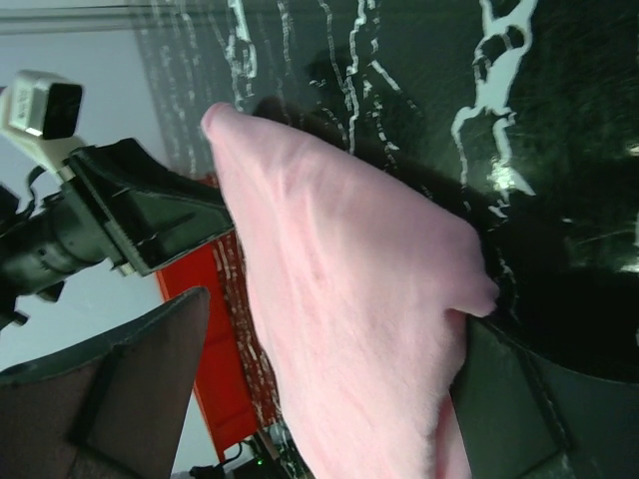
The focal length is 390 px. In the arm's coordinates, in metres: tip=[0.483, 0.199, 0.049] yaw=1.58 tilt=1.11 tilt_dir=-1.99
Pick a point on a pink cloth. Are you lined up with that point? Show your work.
Pink cloth: pixel (362, 271)
Going straight down, the gripper lands at: (344, 286)
Gap right in the picture ≈ 0.009 m
Gap up in the picture ≈ 0.011 m
Picture right, in the arm's axes = (cos(yaw), sin(yaw)) = (cos(1.58), sin(1.58)) = (-0.009, 1.000)
Picture up, in the arm's axes = (-sin(yaw), cos(yaw)) = (-1.000, -0.009)
Move = gap right × picture right + gap up × picture up = 0.009 × (-0.009, 1.000) + 0.011 × (-1.000, -0.009) = (-0.011, 0.009) m
Goal = tip + move = (0.483, 0.199) + (-0.011, 0.009) = (0.472, 0.208) m
Distance to move = √((-0.011)² + 0.009²) = 0.014 m
Lined up (within 0.02 m)? 0.014 < 0.02, so yes
